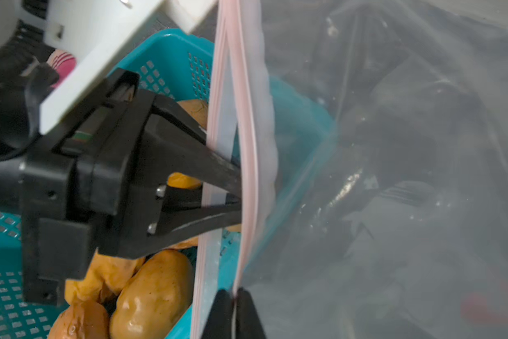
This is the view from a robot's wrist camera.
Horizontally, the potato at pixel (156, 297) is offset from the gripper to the left.
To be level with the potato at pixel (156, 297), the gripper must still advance 10.2cm.
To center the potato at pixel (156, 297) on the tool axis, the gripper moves 7.4cm left and 13.8cm down.
